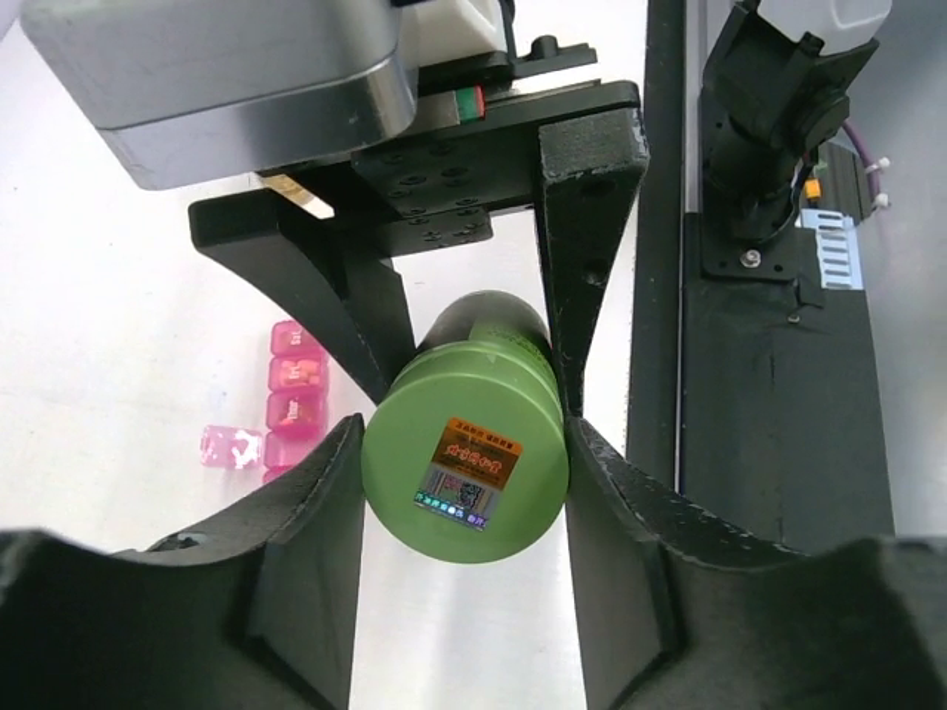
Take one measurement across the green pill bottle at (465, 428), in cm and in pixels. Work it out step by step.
True span ~ 4.6 cm
Opposite edges: (364, 440), (563, 418)
Apparent span = sqrt((563 - 364)**2 + (440 - 418)**2) = 200 px
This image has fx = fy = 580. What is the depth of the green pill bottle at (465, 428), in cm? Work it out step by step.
Distance = focal length * true span / apparent span = 580 * 4.6 / 200 = 13.3 cm
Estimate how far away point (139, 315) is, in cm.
47.3
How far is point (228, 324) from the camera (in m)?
0.461
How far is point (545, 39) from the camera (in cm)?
12.3
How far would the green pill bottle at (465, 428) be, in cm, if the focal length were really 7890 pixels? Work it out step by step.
Distance = focal length * true span / apparent span = 7890 * 4.6 / 200 = 181.5 cm
